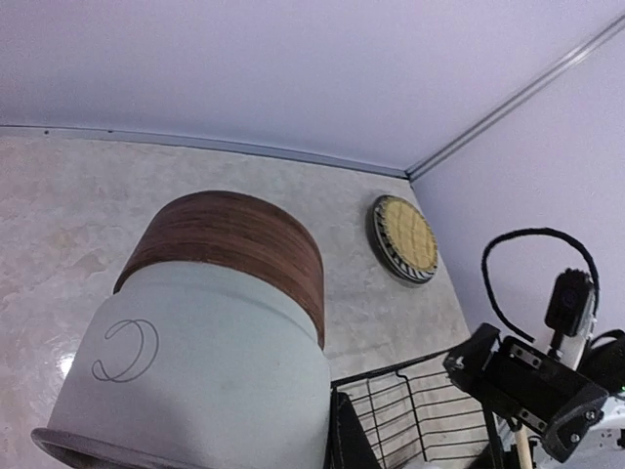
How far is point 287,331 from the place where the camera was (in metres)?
0.07

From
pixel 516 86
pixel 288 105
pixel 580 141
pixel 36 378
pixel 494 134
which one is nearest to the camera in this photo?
pixel 36 378

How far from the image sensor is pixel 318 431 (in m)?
0.07

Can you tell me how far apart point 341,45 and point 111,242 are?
0.42 metres

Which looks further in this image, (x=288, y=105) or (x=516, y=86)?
(x=516, y=86)

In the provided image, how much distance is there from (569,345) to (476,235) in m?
0.66

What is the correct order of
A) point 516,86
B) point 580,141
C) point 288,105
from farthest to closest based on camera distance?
point 516,86
point 580,141
point 288,105

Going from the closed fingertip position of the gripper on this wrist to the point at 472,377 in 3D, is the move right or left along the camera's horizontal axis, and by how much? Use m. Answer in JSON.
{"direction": "right", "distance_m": 0.140}

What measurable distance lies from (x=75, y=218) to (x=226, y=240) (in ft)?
1.27

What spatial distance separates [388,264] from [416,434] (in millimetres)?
339

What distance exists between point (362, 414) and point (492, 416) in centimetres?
20.6

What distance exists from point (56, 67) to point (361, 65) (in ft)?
1.51

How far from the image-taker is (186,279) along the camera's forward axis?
0.07m

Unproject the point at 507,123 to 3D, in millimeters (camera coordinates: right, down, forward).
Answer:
(500, -288, 763)

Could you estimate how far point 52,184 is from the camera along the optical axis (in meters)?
0.35

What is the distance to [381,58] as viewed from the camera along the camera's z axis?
51.5 centimetres

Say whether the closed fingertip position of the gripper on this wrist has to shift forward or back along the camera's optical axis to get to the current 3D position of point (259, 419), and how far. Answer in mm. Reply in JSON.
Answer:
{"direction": "back", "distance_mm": 38}

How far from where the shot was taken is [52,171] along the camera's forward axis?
0.36m

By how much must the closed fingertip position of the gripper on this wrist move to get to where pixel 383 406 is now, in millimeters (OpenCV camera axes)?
(114, 232, 419)

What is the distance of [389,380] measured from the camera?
54.8 centimetres

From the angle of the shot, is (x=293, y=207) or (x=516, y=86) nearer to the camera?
(x=293, y=207)

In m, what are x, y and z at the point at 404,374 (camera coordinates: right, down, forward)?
(0.166, 0.253, 0.578)

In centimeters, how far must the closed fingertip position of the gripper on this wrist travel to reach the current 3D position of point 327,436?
2.1

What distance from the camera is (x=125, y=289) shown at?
0.07 m

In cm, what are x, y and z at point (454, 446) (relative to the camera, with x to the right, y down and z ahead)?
(28.6, 42.7, 57.0)

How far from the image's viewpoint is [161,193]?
45.2cm

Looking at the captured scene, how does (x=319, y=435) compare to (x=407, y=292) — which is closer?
(x=319, y=435)
